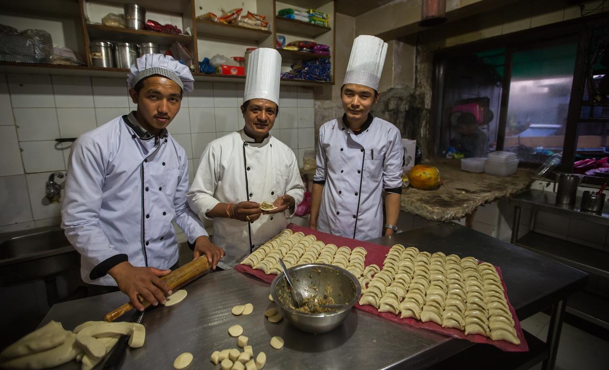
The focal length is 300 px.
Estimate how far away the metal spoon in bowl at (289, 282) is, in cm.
122.1
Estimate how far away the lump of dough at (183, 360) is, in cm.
93.3
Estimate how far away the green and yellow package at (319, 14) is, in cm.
352.1
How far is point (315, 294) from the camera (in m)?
1.223
